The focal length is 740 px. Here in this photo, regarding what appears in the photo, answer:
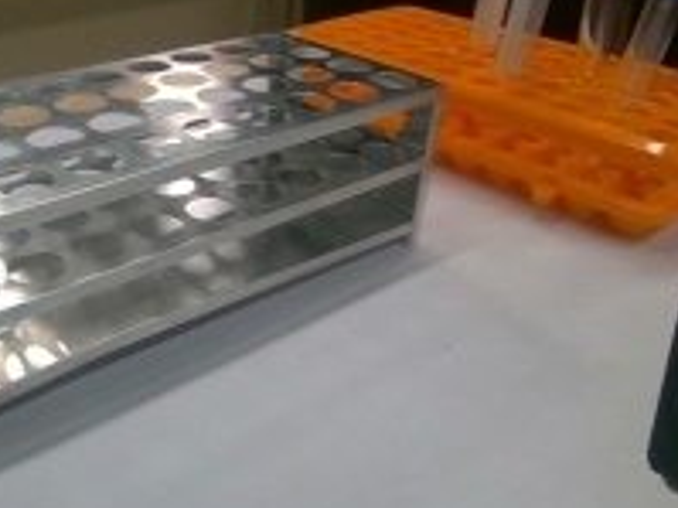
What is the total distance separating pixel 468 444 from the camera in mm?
241

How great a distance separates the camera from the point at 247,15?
1919 mm

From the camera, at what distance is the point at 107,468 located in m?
0.210

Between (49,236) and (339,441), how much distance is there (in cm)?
11.4

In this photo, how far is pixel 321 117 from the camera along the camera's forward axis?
0.272 metres

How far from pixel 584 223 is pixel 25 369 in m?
0.277

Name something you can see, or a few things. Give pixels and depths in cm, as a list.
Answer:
- metal rack (83, 192): 20.6 cm

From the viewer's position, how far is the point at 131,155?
9.02 inches

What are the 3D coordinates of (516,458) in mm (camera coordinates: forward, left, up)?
(238, -54, -64)

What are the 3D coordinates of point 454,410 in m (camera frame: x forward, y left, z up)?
(0.255, -0.038, -0.053)

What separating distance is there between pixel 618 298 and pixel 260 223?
15.8 centimetres

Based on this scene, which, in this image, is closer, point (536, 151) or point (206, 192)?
point (206, 192)

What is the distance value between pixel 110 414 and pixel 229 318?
0.068m

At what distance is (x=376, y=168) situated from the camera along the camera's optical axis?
310 millimetres

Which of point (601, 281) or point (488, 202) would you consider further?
point (488, 202)

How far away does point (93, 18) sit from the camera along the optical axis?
1.658 m

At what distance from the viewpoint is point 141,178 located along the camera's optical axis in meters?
0.221
